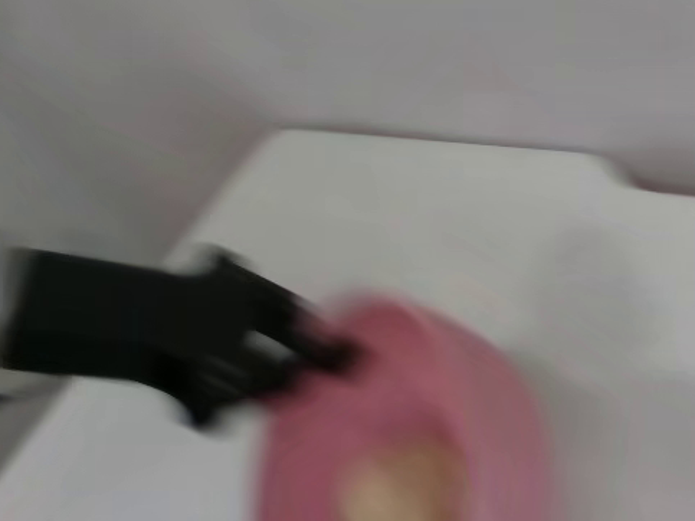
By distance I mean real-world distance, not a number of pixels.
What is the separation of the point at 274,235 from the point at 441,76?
0.688ft

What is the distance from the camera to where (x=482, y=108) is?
1.798 ft

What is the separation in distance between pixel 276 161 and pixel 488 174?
0.778 ft

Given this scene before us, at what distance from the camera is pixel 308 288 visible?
24.44 inches

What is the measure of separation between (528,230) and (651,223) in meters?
0.076

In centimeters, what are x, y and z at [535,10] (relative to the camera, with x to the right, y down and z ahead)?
(9.4, -12.4, 43.6)

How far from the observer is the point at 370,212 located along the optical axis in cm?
62.9

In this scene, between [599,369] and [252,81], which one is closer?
[599,369]

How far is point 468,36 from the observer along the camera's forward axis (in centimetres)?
48.6

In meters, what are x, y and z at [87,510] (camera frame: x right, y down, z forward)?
(-0.183, 0.176, 0.621)

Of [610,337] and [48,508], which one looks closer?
[610,337]

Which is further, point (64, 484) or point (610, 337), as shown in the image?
point (64, 484)

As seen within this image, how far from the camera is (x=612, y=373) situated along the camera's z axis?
431 mm

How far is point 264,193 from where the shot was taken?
735mm

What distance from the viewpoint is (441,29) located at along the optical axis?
495mm

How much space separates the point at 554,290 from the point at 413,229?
131mm

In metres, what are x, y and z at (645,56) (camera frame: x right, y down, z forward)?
(0.145, -0.099, 0.424)

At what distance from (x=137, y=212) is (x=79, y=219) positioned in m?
0.069

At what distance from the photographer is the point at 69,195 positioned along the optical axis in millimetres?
998

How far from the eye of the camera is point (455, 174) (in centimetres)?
59.4

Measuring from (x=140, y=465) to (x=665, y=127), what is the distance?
404 millimetres
